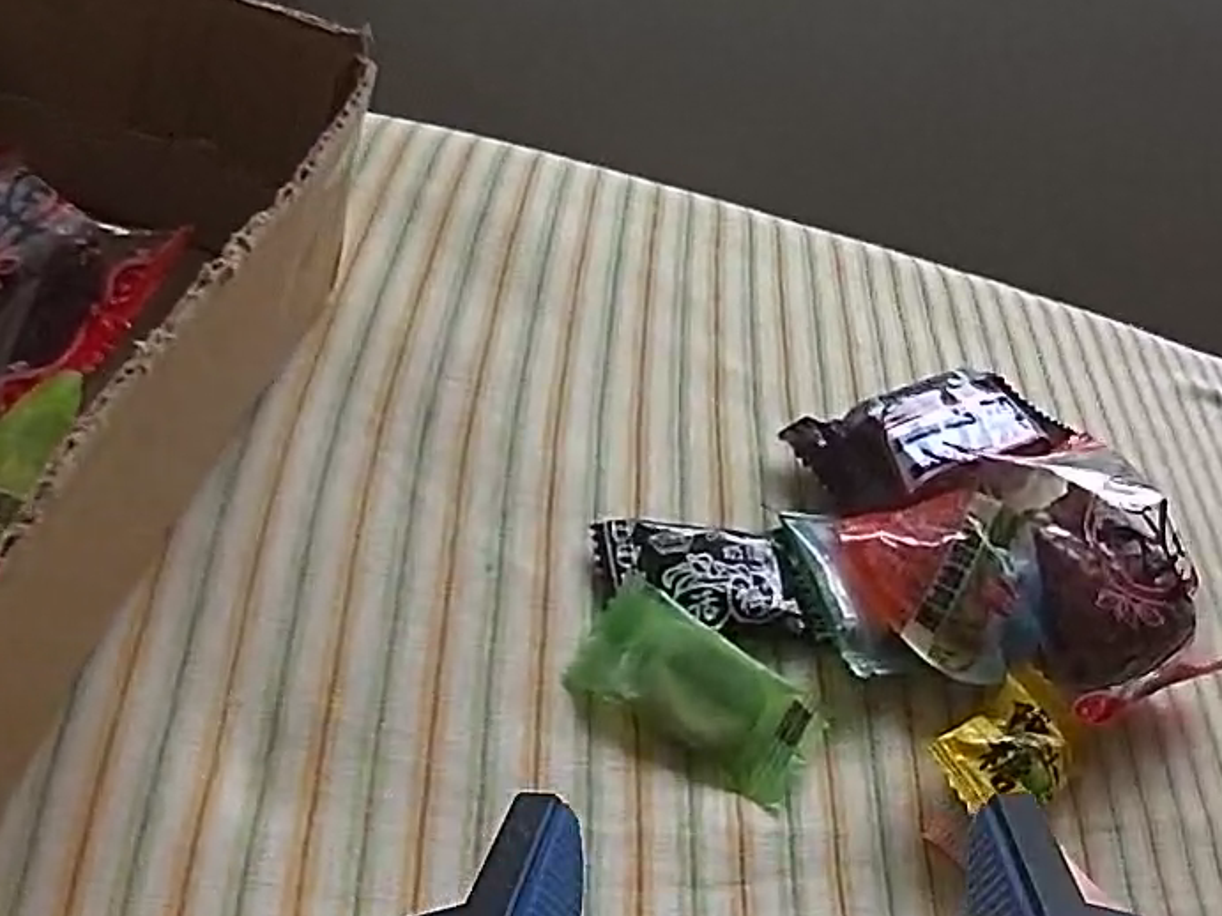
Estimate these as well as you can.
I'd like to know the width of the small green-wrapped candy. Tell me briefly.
I'd estimate 22 millimeters.
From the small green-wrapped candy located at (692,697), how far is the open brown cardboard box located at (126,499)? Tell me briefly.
Around 103 millimeters, point to point.
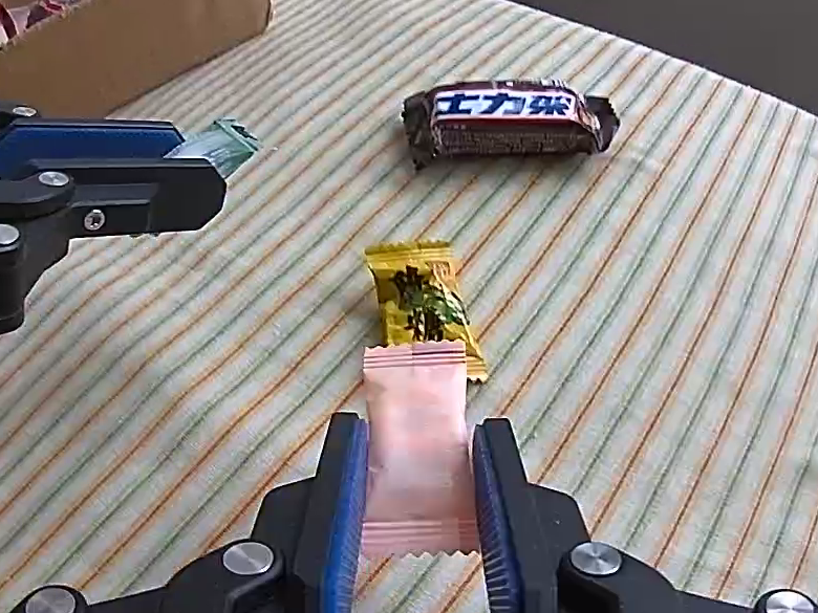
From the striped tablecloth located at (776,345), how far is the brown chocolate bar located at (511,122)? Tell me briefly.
Around 117 millimeters, point to point.
